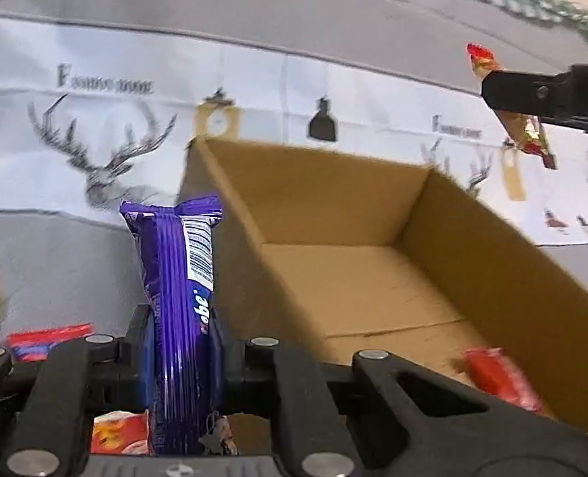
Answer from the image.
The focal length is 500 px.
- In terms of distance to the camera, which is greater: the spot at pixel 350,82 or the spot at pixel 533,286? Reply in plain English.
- Of the spot at pixel 350,82 and the spot at pixel 533,286, the one with the larger depth is the spot at pixel 350,82.
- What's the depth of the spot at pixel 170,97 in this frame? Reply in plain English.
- The spot at pixel 170,97 is at a depth of 61.3 centimetres.
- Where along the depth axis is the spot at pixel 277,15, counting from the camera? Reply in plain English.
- In camera coordinates, the spot at pixel 277,15 has a depth of 65.4 centimetres.
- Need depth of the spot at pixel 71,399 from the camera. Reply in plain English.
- Relative to the camera, the spot at pixel 71,399 sits at a depth of 7.4 centimetres.
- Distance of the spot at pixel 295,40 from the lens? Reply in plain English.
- In camera coordinates, the spot at pixel 295,40 has a depth of 68.0 centimetres.
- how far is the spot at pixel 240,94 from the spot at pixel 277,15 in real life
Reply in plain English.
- The distance of the spot at pixel 277,15 from the spot at pixel 240,94 is about 12.9 centimetres.
